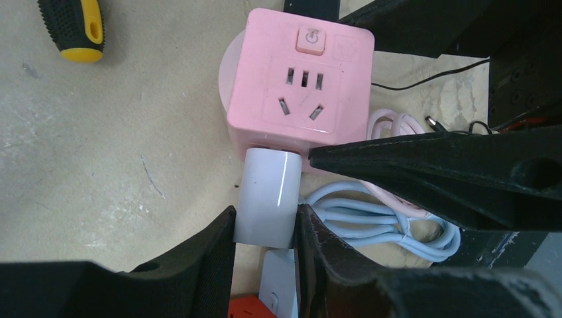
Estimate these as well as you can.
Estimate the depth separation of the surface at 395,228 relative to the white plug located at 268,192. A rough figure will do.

13 cm

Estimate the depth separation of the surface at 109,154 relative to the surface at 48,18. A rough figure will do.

4 cm

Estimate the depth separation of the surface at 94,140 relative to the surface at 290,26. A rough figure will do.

7 cm

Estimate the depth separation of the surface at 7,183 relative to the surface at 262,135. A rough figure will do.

6 cm

